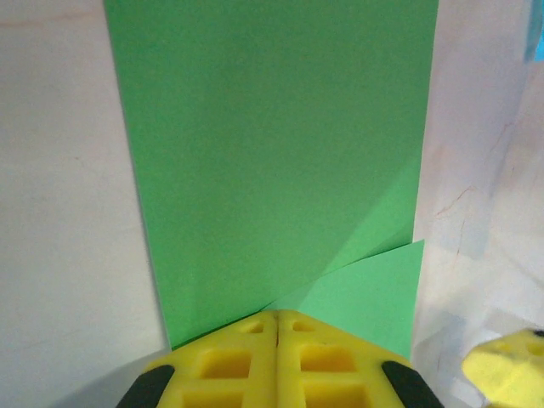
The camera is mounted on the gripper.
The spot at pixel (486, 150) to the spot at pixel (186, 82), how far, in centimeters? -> About 17.3 cm.
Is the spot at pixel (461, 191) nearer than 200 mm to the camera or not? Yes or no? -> Yes.
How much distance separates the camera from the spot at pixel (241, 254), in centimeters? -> About 8.2 cm.
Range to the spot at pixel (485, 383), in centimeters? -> About 14.9 cm.
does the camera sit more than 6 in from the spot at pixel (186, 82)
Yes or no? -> No.
